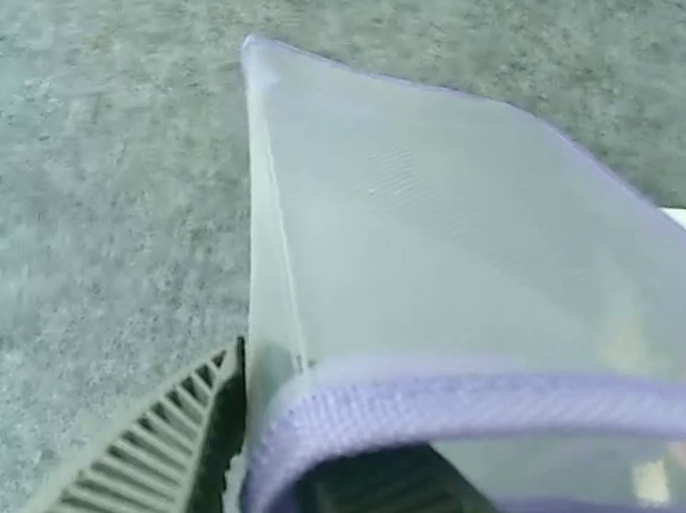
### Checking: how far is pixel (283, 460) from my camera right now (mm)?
I'd say 93 millimeters.

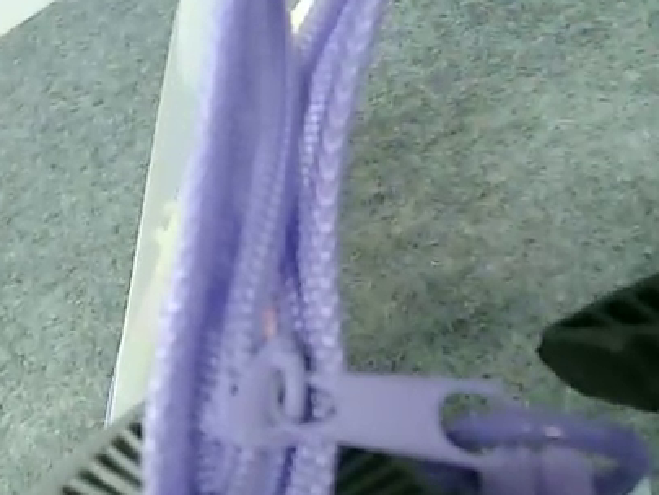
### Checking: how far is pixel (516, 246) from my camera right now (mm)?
I'd say 262 millimeters.

